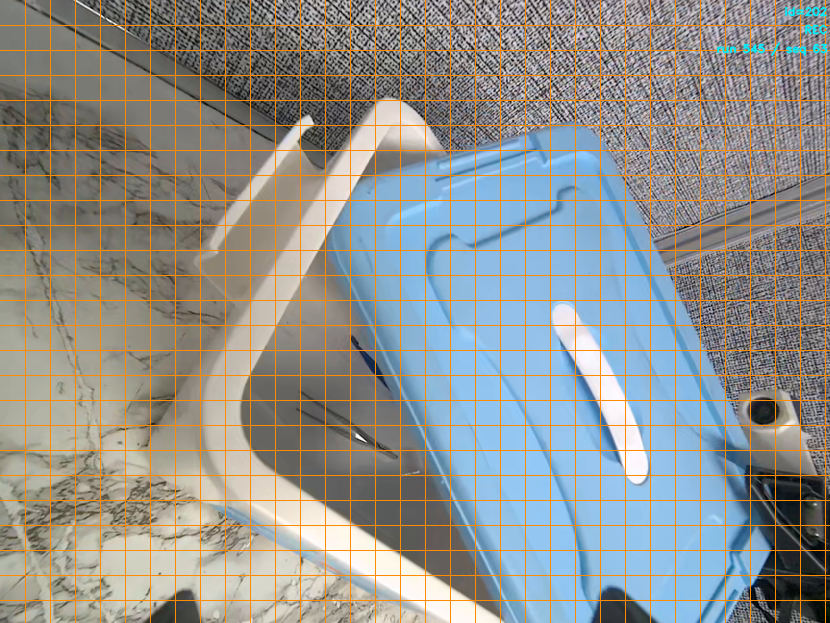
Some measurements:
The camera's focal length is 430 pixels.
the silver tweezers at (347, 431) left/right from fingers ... Left by 38 mm
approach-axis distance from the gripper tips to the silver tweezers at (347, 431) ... 256 mm
